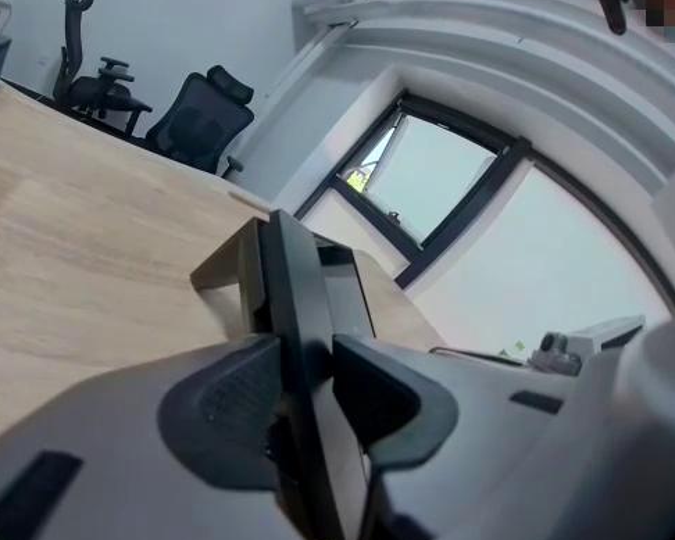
Give me the depth of the surface at (x=225, y=88). Measure in cm. Number only.
Answer: 88.3
What's the spatial distance between the surface at (x=267, y=318) and the surface at (x=395, y=132)? Measure in cm. Number only.
Answer: 167.0
The surface at (x=225, y=88) and the surface at (x=260, y=120): distance? Measure in cm. Number only.
Answer: 42.7
What's the range from the camera to the surface at (x=242, y=275)? Measure in cm. Number only.
Answer: 10.7
I'd like the distance from the camera to the surface at (x=203, y=317). Measure in cm. Number only.
Answer: 13.9
